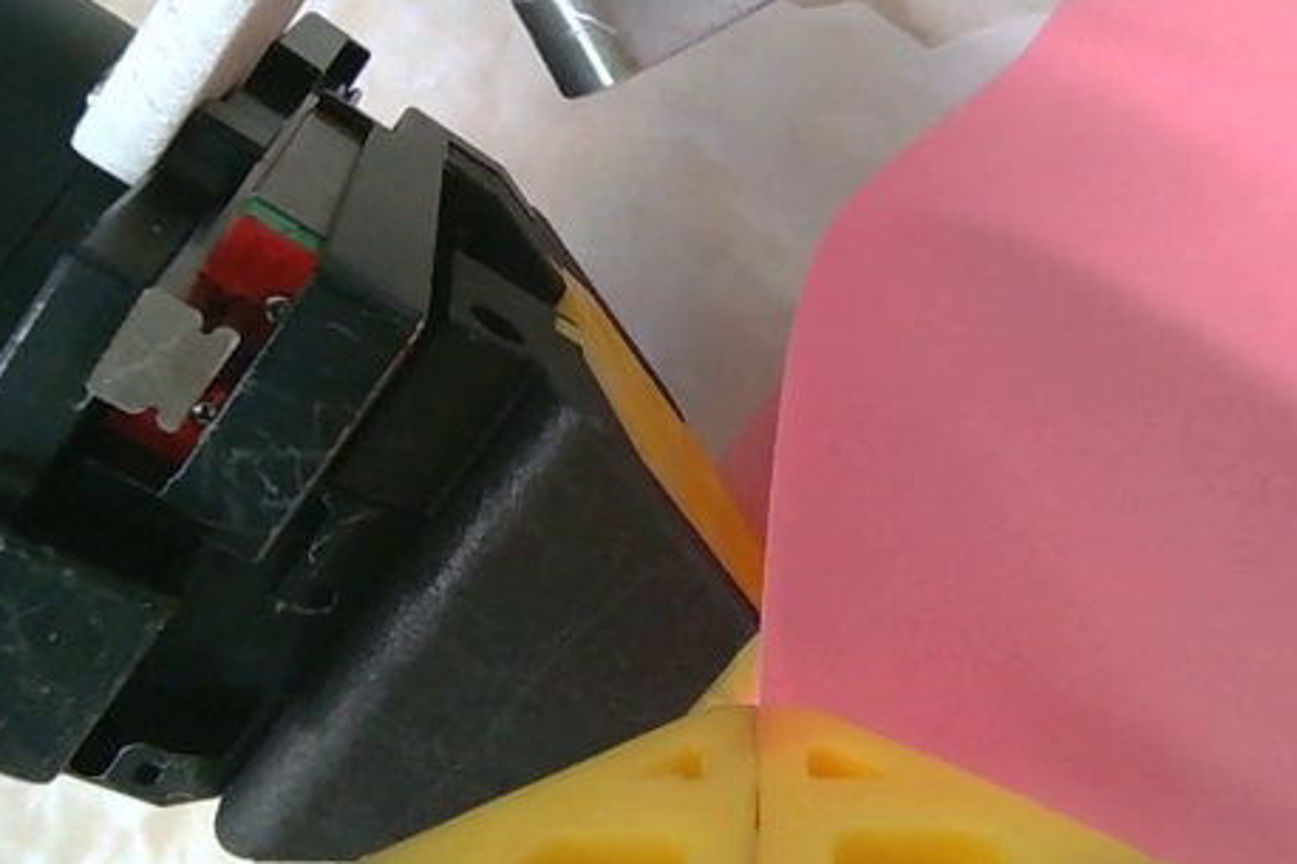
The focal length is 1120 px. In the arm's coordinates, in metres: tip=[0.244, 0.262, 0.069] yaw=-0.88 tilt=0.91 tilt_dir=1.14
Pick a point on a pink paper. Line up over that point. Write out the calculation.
Pink paper: pixel (1224, 389)
Going straight down, the gripper lands at: (986, 752)
Error right in the picture: about 0.034 m
Error up in the picture: about 0.042 m
Picture right, in the arm's axes = (cos(yaw), sin(yaw)) = (cos(-0.88), sin(-0.88)) = (0.637, -0.771)
Picture up, in the arm's axes = (-sin(yaw), cos(yaw)) = (0.771, 0.637)
Move = error right * picture right + error up * picture up = 0.034 * (0.637, -0.771) + 0.042 * (0.771, 0.637) = (0.054, 0.001) m
Target = tip + move = (0.244, 0.262) + (0.054, 0.001) = (0.298, 0.263) m
Distance to move = sqrt(0.054^2 + 0.001^2) = 0.054 m
Lined up before moving (within 0.02 m)? 0.054 >= 0.02, so no
